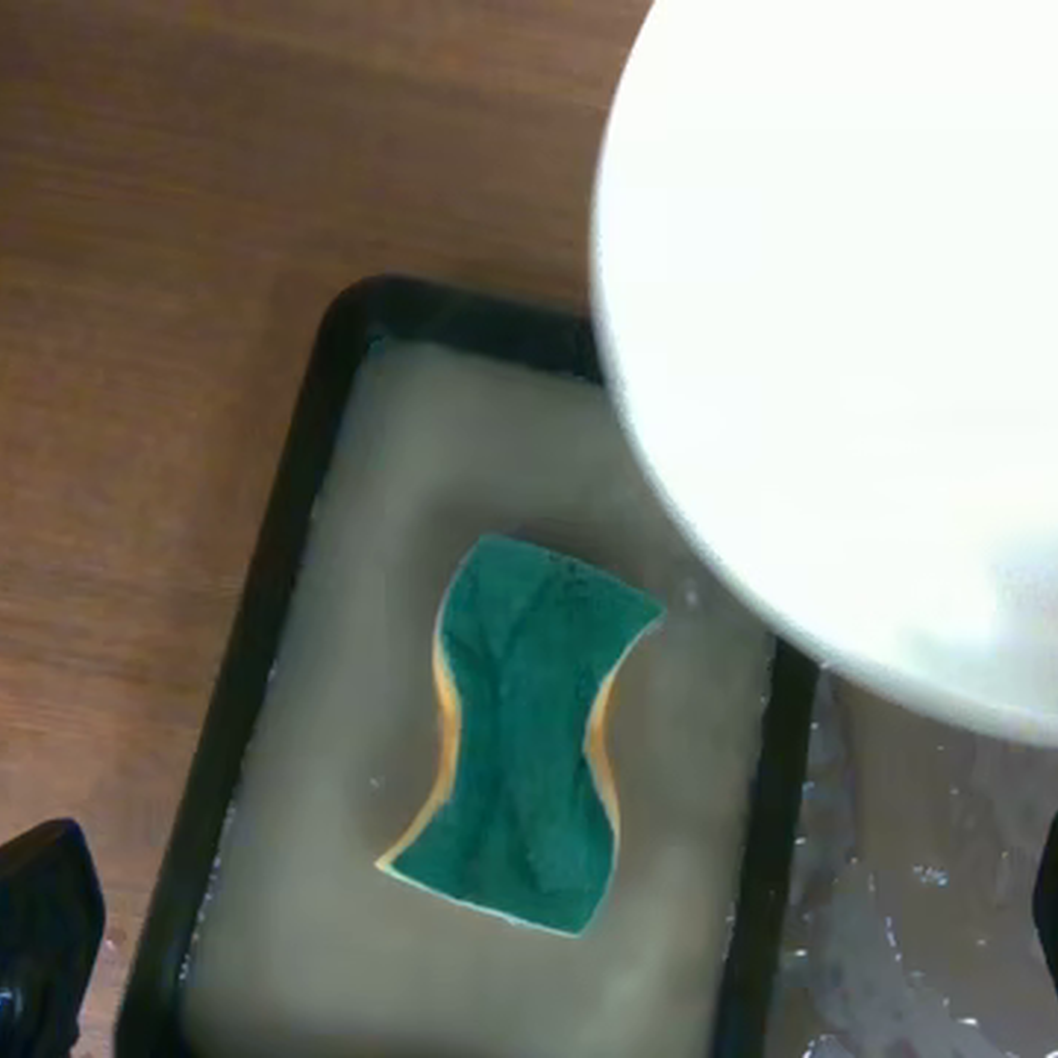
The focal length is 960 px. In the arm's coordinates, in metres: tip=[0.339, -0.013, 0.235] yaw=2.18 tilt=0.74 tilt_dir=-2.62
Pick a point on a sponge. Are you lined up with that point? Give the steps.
Sponge: pixel (504, 847)
Where the gripper would land if lowered vertically: (518, 823)
Error right in the picture: about -0.005 m
Error up in the picture: about -0.007 m
Picture right, in the arm's axes = (cos(yaw), sin(yaw)) = (cos(2.18), sin(2.18)) = (-0.572, 0.820)
Picture up, in the arm's axes = (-sin(yaw), cos(yaw)) = (-0.820, -0.572)
Move = error right * picture right + error up * picture up = -0.005 * (-0.572, 0.820) + (-0.007) * (-0.820, -0.572) = (0.009, 0.000) m
Goal = tip + move = (0.339, -0.013) + (0.009, 0.000) = (0.348, -0.013) m
Length of the move = sqrt(0.009^2 + 0.000^2) = 0.009 m
Lined up (within 0.02 m)? 0.009 < 0.02, so yes
